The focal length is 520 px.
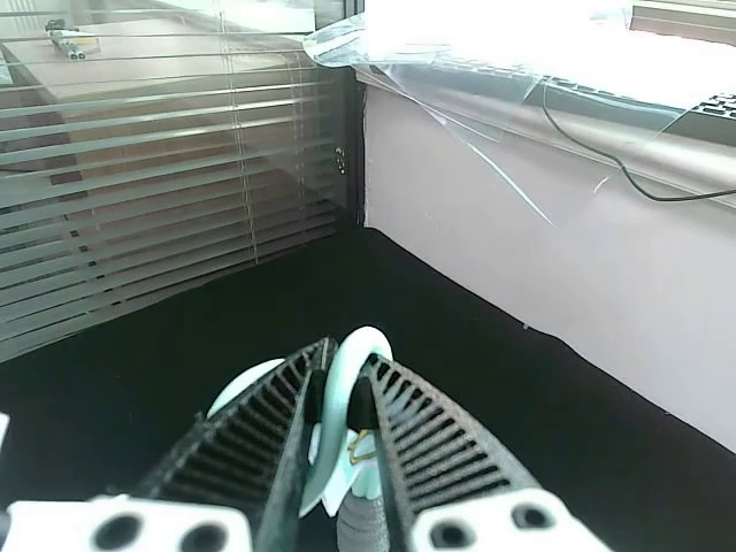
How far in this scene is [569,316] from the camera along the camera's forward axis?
1.973ft

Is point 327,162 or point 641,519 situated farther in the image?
point 327,162

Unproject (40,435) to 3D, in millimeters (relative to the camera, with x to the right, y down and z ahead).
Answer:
(-329, 169, 530)

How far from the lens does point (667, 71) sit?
1.684 ft

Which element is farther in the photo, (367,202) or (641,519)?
(367,202)

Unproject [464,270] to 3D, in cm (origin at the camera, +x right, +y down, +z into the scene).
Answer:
(13.6, 0.3, 71.9)

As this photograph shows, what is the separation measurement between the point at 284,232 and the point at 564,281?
421 mm

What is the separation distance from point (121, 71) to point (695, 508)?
0.716 m

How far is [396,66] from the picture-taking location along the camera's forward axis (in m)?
0.596

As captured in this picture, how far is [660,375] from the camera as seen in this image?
53.6cm

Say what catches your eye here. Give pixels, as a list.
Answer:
- strap (366, 338)
- thin cable (623, 170)

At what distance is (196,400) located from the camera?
565mm

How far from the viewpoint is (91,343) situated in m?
0.649

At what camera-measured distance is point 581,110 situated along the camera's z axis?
0.492 meters

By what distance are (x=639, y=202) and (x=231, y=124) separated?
48.9cm

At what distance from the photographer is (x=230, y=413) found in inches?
4.02

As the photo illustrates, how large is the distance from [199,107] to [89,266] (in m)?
0.240

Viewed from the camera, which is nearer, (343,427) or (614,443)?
(343,427)
